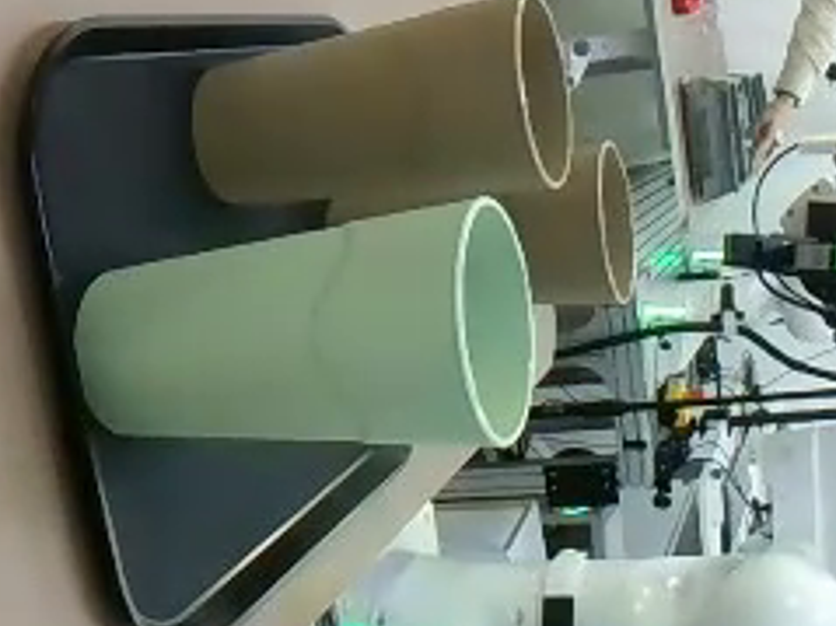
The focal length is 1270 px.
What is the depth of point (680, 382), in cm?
265.8
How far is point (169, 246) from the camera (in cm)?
53.6
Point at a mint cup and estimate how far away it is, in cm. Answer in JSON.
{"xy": [316, 323], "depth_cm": 42.0}
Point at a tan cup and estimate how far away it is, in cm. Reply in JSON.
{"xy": [383, 96], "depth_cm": 51.5}
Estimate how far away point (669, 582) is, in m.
1.012
